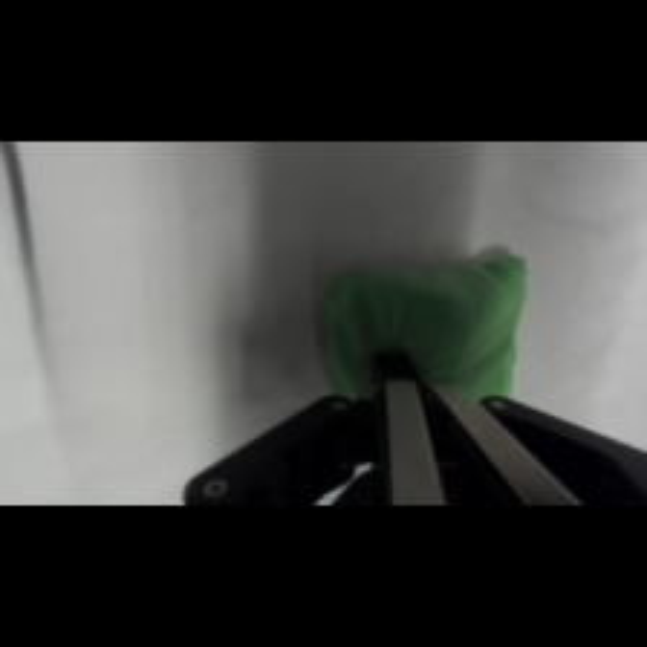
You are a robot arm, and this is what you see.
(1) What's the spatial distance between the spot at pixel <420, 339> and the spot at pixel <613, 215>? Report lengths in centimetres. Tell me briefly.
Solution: About 13.5 cm.
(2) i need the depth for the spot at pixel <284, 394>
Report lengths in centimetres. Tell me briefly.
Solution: 19.1 cm or so.
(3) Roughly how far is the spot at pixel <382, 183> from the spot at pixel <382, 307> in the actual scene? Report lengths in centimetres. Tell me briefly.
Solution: Close to 6.1 cm.
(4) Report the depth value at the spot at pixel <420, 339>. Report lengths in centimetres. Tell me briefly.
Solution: Somewhere near 14.7 cm.
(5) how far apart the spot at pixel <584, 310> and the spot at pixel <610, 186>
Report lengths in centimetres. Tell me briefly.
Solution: The distance is about 6.6 cm.
